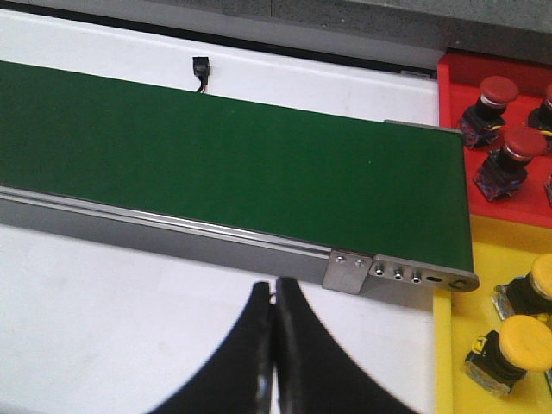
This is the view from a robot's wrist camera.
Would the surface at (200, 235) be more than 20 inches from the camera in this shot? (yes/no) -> no
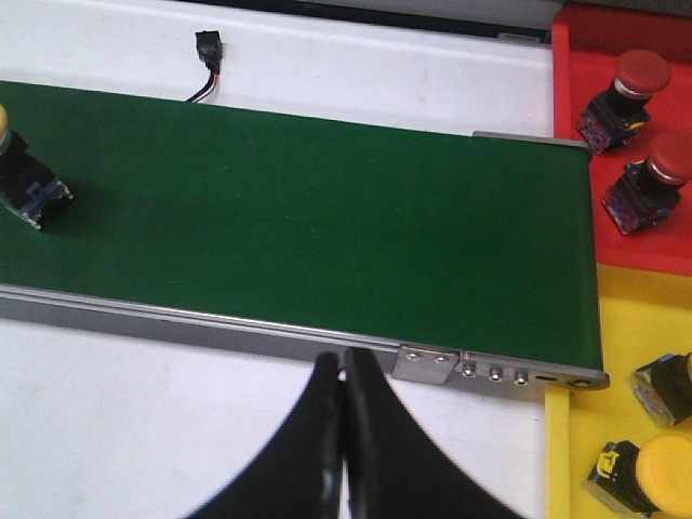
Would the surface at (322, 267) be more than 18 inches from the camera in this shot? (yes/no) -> no
